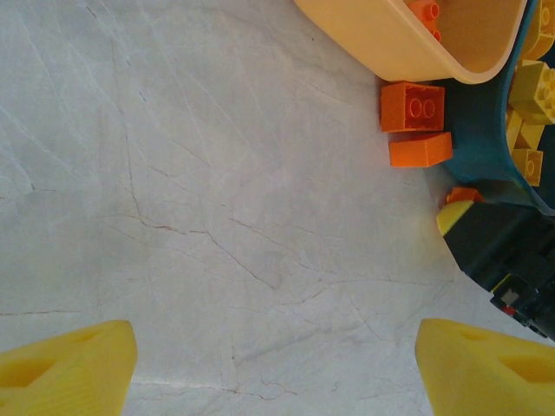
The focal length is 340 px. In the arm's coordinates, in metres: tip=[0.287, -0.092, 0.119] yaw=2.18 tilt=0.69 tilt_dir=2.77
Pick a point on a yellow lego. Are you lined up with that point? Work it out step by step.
Yellow lego: pixel (532, 91)
Where the gripper would land, going straight down: (162, 262)
Gap right in the image ≈ 0.272 m
Gap up in the image ≈ 0.110 m
Image right, in the arm's axes = (cos(yaw), sin(yaw)) = (cos(2.18), sin(2.18)) = (-0.572, 0.820)
Image up, in the arm's axes = (-sin(yaw), cos(yaw)) = (-0.820, -0.572)
Move = gap right · image right + gap up · image up = 0.272 · (-0.572, 0.820) + 0.110 · (-0.820, -0.572) = (-0.246, 0.160) m
Target = tip + move = (0.287, -0.092) + (-0.246, 0.160) = (0.041, 0.068) m
Length of the move = √((-0.246)² + 0.160²) = 0.293 m
Lined up (within 0.02 m)? 0.293 ≥ 0.02, so no
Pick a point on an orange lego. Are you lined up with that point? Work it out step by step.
Orange lego: pixel (411, 106)
Where the gripper would land, going straight down: (162, 262)
Gap right in the image ≈ 0.172 m
Gap up in the image ≈ 0.095 m
Image right, in the arm's axes = (cos(yaw), sin(yaw)) = (cos(2.18), sin(2.18)) = (-0.572, 0.820)
Image up, in the arm's axes = (-sin(yaw), cos(yaw)) = (-0.820, -0.572)
Move = gap right · image right + gap up · image up = 0.172 · (-0.572, 0.820) + 0.095 · (-0.820, -0.572) = (-0.176, 0.087) m
Target = tip + move = (0.287, -0.092) + (-0.176, 0.087) = (0.111, -0.005) m
Length of the move = √((-0.176)² + 0.087²) = 0.196 m
Lined up (within 0.02 m)? 0.196 ≥ 0.02, so no
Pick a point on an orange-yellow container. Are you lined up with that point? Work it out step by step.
Orange-yellow container: pixel (380, 32)
Where the gripper would land, going straight down: (162, 262)
Gap right in the image ≈ 0.102 m
Gap up in the image ≈ 0.120 m
Image right, in the arm's axes = (cos(yaw), sin(yaw)) = (cos(2.18), sin(2.18)) = (-0.572, 0.820)
Image up, in the arm's axes = (-sin(yaw), cos(yaw)) = (-0.820, -0.572)
Move = gap right · image right + gap up · image up = 0.102 · (-0.572, 0.820) + 0.120 · (-0.820, -0.572) = (-0.157, 0.015) m
Target = tip + move = (0.287, -0.092) + (-0.157, 0.015) = (0.130, -0.077) m
Length of the move = √((-0.157)² + 0.015²) = 0.158 m
Lined up (within 0.02 m)? 0.158 ≥ 0.02, so no
